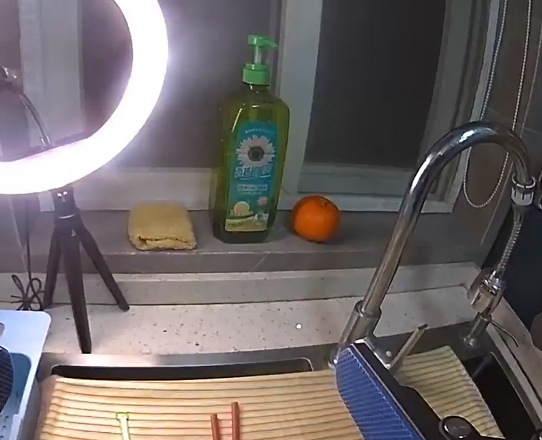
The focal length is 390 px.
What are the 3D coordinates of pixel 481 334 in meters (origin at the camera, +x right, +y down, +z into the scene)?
(0.362, 0.178, 0.553)

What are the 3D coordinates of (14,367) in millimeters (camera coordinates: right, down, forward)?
(-262, 159, 316)

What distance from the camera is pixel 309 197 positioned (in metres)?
0.580

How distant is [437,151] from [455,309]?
0.408 metres

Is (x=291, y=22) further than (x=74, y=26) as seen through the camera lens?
Yes

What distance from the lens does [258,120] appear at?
1.517ft

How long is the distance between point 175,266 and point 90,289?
12.6cm

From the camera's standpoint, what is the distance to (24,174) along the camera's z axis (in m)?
0.314

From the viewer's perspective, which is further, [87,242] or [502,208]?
[502,208]

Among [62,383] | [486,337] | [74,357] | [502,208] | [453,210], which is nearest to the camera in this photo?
[62,383]

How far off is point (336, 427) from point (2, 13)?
0.610 m

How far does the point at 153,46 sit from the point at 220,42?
0.234 meters

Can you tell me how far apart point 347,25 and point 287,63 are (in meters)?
0.131

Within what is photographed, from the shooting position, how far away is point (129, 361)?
0.433m

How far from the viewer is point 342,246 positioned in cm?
59.4

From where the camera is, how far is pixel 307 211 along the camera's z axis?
56.8 cm

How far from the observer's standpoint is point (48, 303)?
18.51 inches

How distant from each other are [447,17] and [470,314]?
53.7cm

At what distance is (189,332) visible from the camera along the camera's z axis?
500mm

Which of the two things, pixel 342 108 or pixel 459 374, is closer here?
pixel 459 374

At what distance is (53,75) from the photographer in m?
0.444

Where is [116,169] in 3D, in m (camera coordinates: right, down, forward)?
(-0.235, -0.081, 0.555)

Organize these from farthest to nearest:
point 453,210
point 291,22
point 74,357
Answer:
point 453,210, point 291,22, point 74,357
